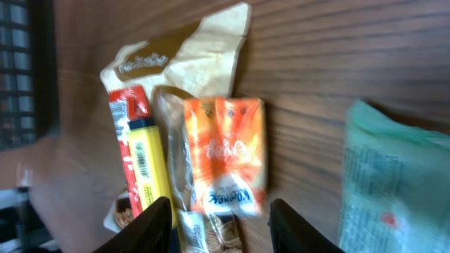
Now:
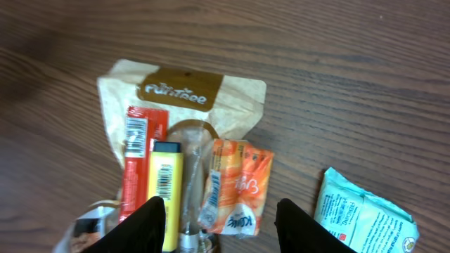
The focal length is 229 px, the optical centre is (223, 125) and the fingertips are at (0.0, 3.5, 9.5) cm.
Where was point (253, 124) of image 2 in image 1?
[230, 68]
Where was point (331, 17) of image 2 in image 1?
out of view
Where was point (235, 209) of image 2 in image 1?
[216, 181]
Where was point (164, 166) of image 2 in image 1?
[137, 145]
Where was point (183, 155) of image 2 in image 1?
[158, 128]
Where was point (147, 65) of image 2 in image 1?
[138, 43]
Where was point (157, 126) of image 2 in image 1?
[137, 103]
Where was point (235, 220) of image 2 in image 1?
[221, 194]
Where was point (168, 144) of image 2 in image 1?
[137, 120]
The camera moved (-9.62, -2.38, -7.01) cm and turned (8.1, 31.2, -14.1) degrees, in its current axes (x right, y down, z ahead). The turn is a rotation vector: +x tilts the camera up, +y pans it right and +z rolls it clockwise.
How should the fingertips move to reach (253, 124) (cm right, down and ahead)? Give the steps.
Same point in image 1: (230, 68)
Lens distortion: small
Corrected for the turn = (230, 68) rotated by (-8.1, -31.2, 14.1) degrees = (109, 84)
Shift in x = 109 - 253 = -144 px
Pixels from centre = 109 - 223 = -114 px
Depth = (focal length · move right - pixels from centre · move ahead) / shift = (229 · (-9.62) - (-114) · (-7.01)) / (-144) = (-2202.98 - 799.14) / (-144) = -3002.12 / (-144) = 20.8 cm
Right of the camera = (x - centre x) · depth / focal length = (253 - 223) · 20.8 / 229 = 2.7 cm
Down from the camera = (y - centre y) · depth / focal length = (124 - 125) · 20.8 / 229 = -0.1 cm
Offset = (right, down, depth) - fingertips = (2.7, -0.1, 20.8) - (0.0, 3.5, 9.5) = (2.7, -3.6, 11.3) cm
Between the fingers? no
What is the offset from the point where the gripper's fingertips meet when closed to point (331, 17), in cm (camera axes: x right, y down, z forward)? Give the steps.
Same point in image 1: out of view, so can't triangulate
Depth ≈ 23.2 cm
Right of the camera ≈ 11.1 cm
Down from the camera ≈ -11.1 cm
Offset = (right, down, depth) - fingertips = (11.1, -11.1, 23.2) - (0.0, 3.5, 9.5) = (11.1, -14.6, 13.7) cm
Between the fingers? no
